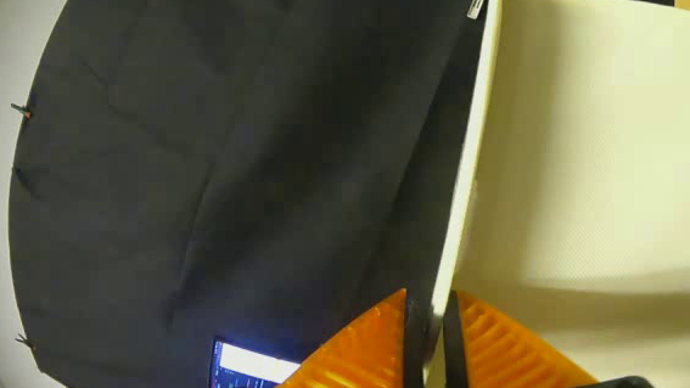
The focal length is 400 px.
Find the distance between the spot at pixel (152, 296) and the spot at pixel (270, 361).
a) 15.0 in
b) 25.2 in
a)
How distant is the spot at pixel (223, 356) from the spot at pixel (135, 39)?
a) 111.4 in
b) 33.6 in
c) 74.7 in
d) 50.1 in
b)
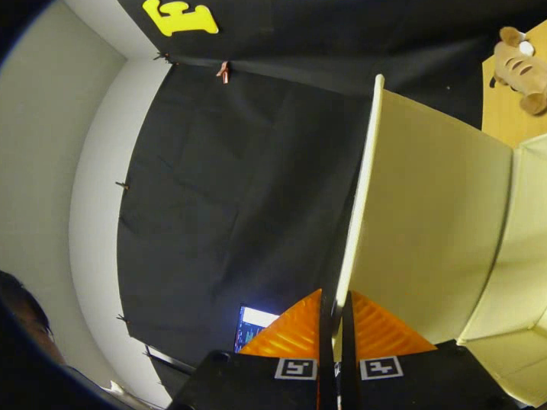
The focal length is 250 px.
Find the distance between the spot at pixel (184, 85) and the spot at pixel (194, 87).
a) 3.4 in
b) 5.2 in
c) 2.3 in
a)
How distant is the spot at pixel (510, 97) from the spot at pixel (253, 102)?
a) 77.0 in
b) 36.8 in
b)
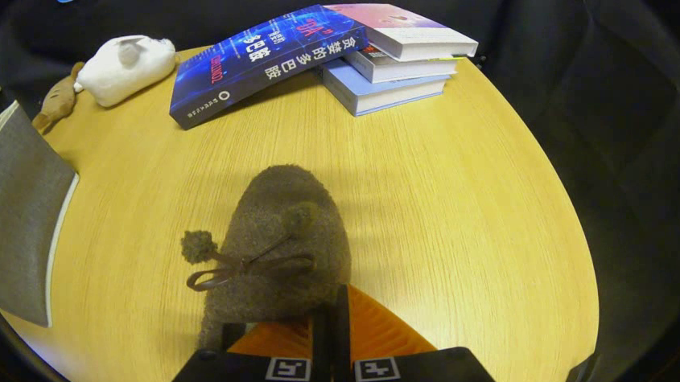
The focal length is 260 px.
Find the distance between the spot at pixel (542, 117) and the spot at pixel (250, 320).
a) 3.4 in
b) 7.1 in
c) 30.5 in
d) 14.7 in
c)
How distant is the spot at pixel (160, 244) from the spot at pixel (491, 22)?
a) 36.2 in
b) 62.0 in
a)
